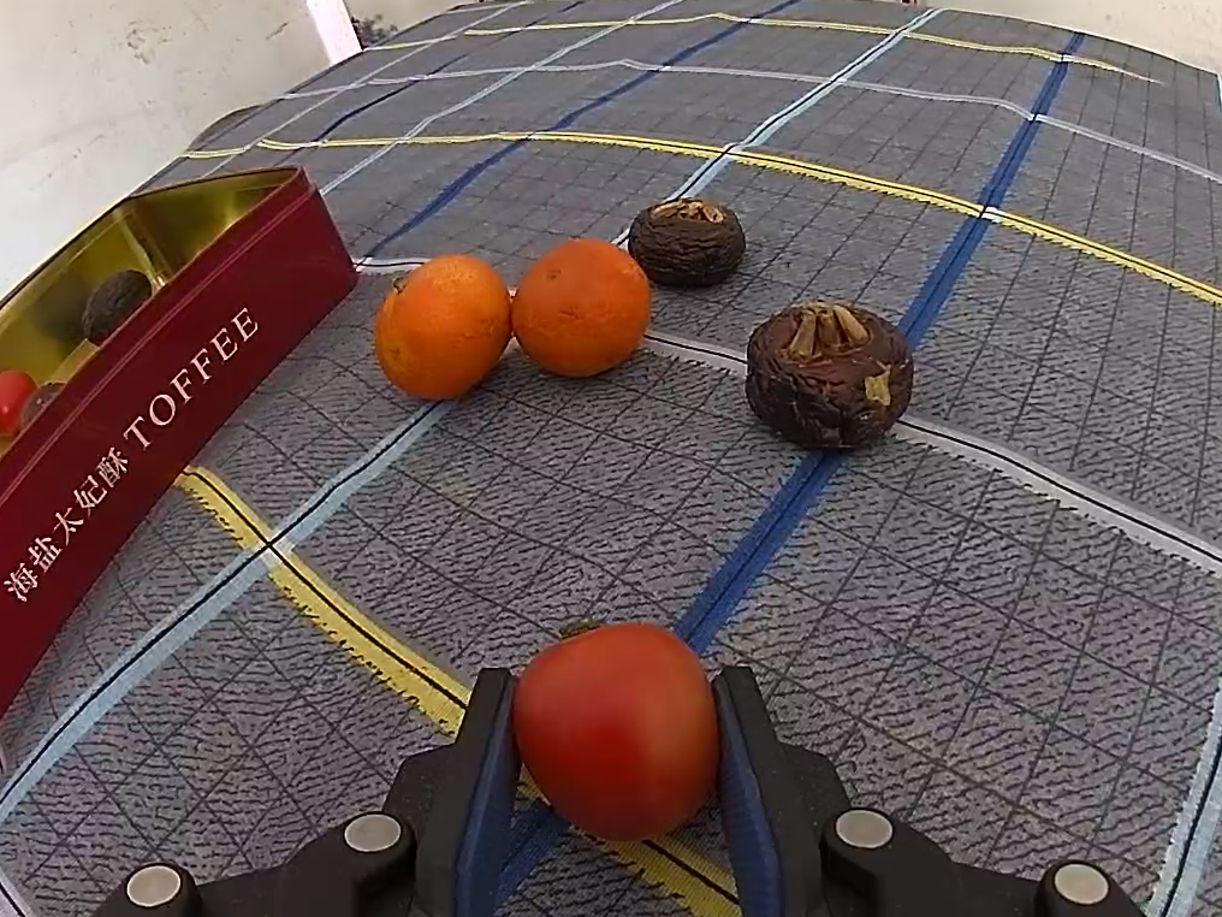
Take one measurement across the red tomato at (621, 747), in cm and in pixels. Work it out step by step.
True size ≈ 3.4 cm
Edges: (593, 628), (643, 841)
Apparent size = sqrt((643 - 593)^2 + (841 - 628)^2) = 219 px
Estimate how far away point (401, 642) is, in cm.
15.2
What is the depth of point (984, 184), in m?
0.23
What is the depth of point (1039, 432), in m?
0.15
